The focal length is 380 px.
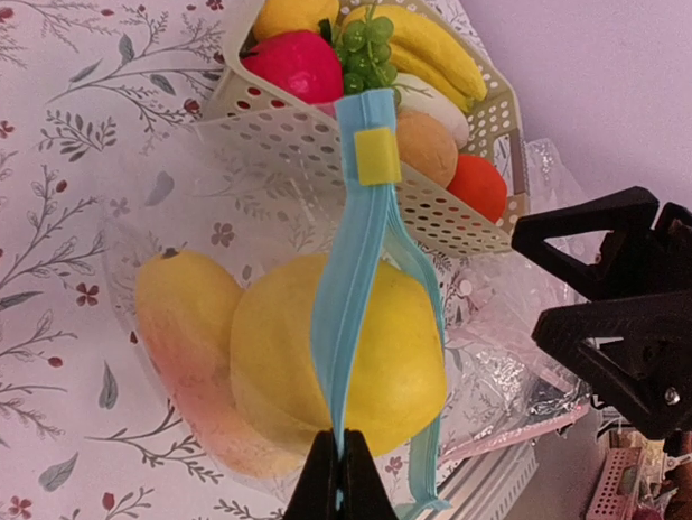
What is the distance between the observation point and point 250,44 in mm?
242

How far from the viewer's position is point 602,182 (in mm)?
550

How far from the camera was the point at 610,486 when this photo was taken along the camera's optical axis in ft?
1.83

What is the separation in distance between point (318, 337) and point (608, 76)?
674 millimetres

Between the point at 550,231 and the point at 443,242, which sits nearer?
the point at 550,231

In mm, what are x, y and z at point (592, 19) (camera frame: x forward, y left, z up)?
(460, -418, 399)

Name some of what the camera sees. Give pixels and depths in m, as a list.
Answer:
- round yellow fruit [395, 355]: 0.105 m
- zip-top bag [162, 212]: 0.213 m
- longer orange-yellow fruit [179, 313]: 0.137 m
- blue zipper [358, 269]: 0.089 m

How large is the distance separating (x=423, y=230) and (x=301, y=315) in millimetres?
222

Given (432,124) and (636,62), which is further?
(636,62)

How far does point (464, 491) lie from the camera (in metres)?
0.33

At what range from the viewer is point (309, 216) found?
279mm

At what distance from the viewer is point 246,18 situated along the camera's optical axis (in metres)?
0.17

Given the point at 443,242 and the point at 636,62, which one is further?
the point at 636,62

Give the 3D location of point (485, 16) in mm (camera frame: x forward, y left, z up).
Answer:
(594, -269, 462)

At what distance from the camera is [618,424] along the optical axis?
61.1 cm

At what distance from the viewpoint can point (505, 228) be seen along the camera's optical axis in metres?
0.34

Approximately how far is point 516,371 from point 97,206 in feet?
1.49

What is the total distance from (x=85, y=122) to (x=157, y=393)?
0.17 m
